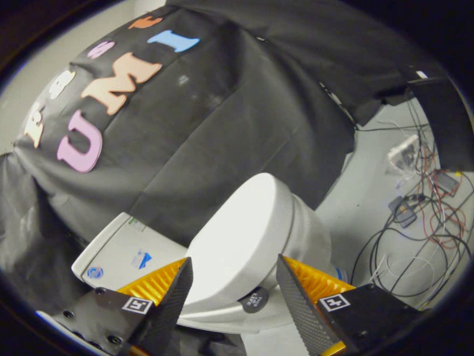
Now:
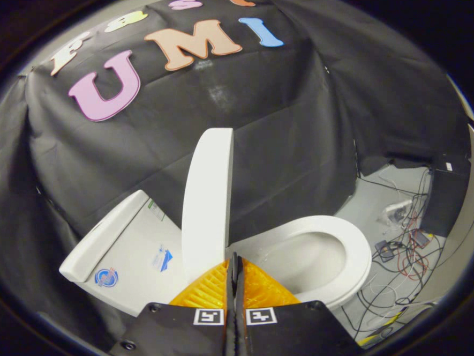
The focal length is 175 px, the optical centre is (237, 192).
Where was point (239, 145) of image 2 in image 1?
[198, 147]
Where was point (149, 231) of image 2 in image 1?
[129, 241]
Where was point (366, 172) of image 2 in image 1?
[363, 122]
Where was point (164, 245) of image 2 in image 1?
[143, 249]
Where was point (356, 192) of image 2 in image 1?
[358, 147]
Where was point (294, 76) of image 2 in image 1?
[223, 63]
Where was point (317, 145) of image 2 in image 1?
[282, 116]
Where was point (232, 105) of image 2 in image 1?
[176, 117]
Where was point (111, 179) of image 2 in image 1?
[112, 210]
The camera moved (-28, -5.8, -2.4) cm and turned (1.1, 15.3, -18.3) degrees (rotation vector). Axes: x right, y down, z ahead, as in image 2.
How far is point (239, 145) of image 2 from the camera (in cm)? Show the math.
Match in image 1: (198, 147)
Lens distortion: too large to triangulate
Depth ≈ 66.5 cm
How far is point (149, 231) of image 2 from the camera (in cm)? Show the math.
Match in image 1: (129, 241)
Lens distortion: too large to triangulate
Depth ≈ 37.5 cm
